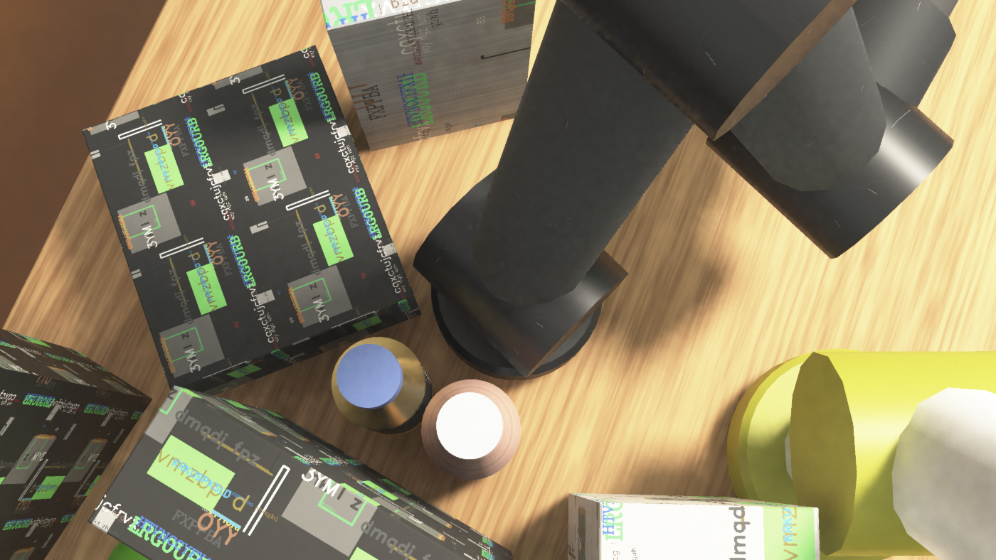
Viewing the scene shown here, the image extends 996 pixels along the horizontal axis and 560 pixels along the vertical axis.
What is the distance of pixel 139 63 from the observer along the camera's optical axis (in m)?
0.634

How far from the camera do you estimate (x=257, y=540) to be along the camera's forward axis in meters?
0.384

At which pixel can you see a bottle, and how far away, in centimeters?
[471, 429], 45.2 centimeters

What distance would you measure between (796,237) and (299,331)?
12.03 inches

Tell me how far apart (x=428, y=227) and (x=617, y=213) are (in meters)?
0.253

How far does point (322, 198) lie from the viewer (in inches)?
21.84

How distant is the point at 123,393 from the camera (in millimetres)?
546

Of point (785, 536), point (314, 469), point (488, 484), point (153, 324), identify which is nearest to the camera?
point (314, 469)

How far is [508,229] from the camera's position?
41.7 cm

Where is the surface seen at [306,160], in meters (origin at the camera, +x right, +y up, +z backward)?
(-0.106, 0.066, -0.559)

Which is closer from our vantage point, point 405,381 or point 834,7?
point 834,7

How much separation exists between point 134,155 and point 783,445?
15.62 inches

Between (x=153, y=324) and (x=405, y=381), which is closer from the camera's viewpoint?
(x=405, y=381)

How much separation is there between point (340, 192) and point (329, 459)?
15.5 centimetres

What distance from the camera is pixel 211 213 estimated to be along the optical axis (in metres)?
0.552

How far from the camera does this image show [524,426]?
0.594m

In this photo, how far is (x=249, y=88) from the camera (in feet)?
1.857

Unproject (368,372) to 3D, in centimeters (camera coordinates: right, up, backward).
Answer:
(-6.1, -4.3, -46.8)
